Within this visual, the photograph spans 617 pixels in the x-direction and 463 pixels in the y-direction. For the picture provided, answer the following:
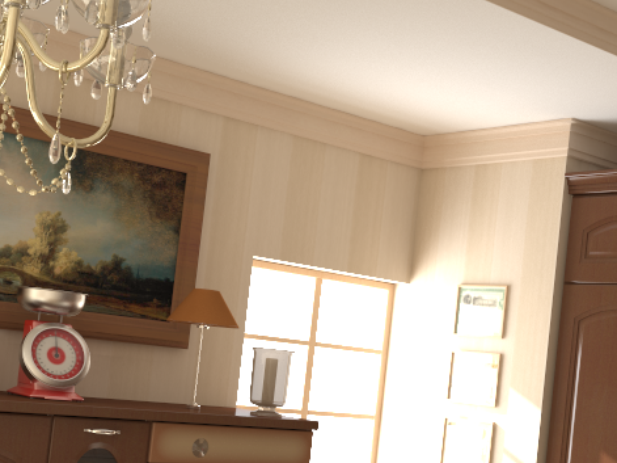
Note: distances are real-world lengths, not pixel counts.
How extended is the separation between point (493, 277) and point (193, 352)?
1149mm

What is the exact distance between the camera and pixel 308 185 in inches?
175

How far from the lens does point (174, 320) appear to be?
374cm

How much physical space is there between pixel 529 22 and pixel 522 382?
4.96ft

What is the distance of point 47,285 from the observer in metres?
3.79

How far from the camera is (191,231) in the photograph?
13.4 ft

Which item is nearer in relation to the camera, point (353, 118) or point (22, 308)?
point (22, 308)

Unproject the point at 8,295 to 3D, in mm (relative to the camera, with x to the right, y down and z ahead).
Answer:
(-923, 203, 3714)

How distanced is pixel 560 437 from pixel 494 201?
0.95m

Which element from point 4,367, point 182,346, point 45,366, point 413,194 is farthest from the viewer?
point 413,194

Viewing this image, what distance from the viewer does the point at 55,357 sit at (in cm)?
348

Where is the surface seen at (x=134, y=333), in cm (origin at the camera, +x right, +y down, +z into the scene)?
(-58, 34, 394)

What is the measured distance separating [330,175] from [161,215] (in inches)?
29.9

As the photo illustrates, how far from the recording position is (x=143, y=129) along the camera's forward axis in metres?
4.03

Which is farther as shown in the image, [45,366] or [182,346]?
[182,346]

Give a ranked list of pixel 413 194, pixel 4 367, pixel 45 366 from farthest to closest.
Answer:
pixel 413 194 → pixel 4 367 → pixel 45 366

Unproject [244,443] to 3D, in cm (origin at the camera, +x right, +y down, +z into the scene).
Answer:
(-20, 67, 365)

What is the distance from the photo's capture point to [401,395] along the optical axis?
465cm

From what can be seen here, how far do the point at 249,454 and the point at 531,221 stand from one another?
1.37m

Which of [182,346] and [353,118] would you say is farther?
[353,118]

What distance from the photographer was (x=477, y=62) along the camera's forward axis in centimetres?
356

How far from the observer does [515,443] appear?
411cm

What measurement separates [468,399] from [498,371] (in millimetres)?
191
